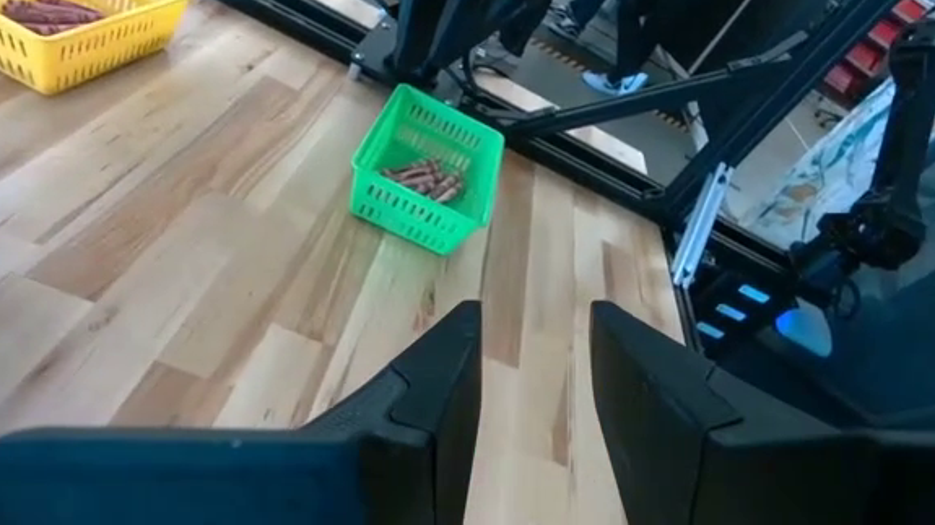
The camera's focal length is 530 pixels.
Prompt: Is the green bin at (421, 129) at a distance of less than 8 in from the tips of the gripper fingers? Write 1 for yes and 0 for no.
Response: 0

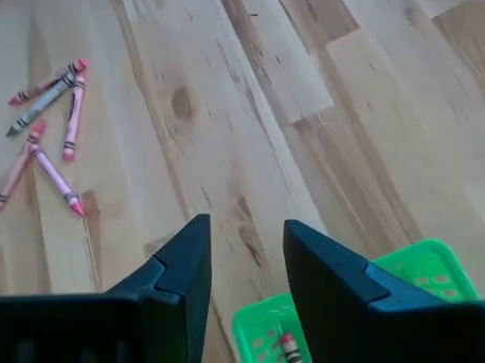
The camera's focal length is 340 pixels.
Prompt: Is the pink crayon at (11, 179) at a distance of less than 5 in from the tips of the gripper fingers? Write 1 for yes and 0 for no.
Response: 0

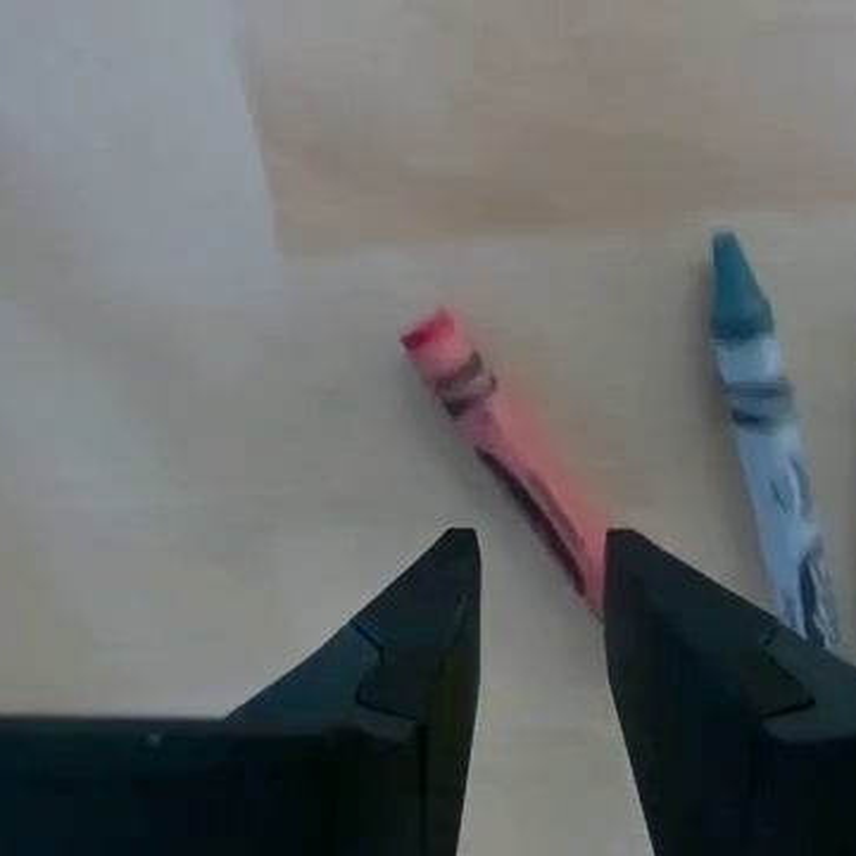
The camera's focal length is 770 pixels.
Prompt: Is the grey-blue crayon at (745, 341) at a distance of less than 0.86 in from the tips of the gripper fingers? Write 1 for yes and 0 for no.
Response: 0

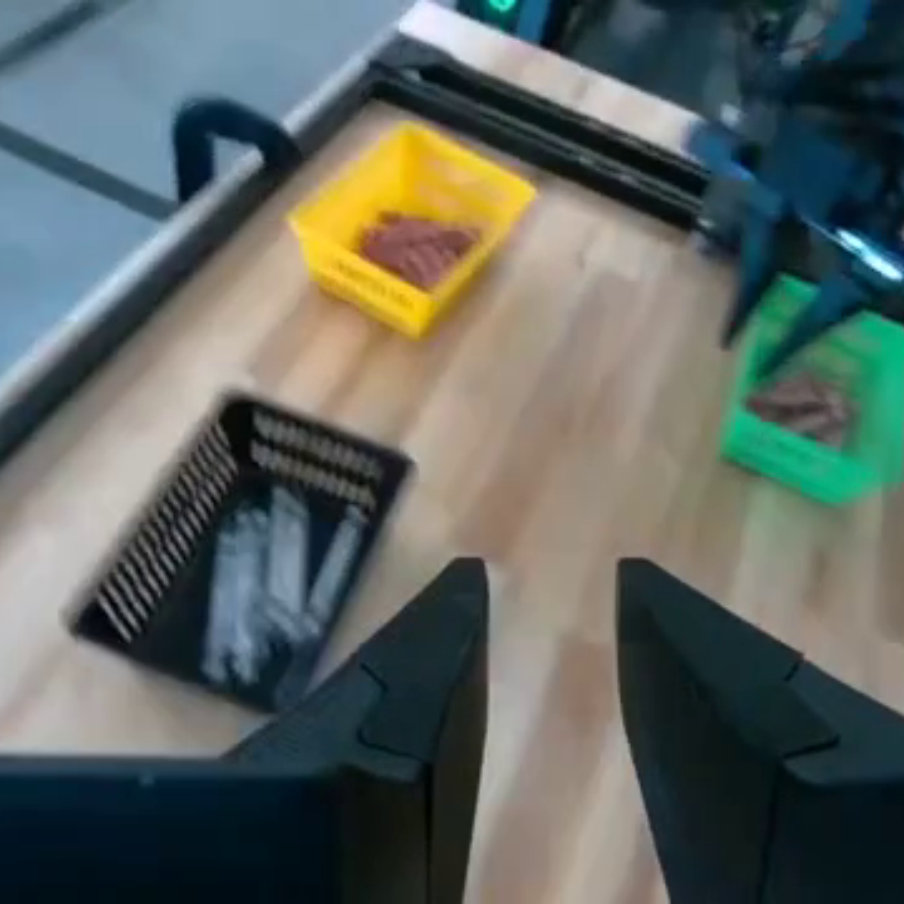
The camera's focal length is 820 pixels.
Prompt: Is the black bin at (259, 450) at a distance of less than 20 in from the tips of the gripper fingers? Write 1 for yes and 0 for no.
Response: 1

